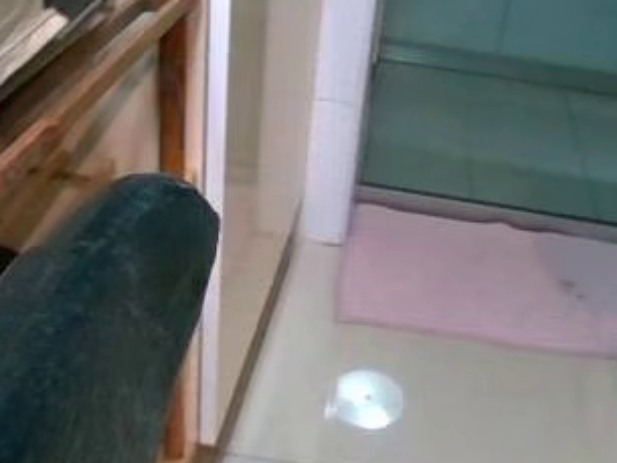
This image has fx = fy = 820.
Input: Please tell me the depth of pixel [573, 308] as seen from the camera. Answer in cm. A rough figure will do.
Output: About 122 cm.
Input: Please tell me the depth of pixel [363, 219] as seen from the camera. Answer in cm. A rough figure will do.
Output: About 136 cm.
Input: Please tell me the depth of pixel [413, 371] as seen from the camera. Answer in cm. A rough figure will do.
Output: About 111 cm.
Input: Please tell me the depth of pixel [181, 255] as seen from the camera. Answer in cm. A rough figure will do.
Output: About 9 cm.
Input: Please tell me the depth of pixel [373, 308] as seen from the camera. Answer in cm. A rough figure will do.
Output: About 120 cm.
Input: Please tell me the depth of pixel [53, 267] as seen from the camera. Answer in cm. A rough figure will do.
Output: About 8 cm.
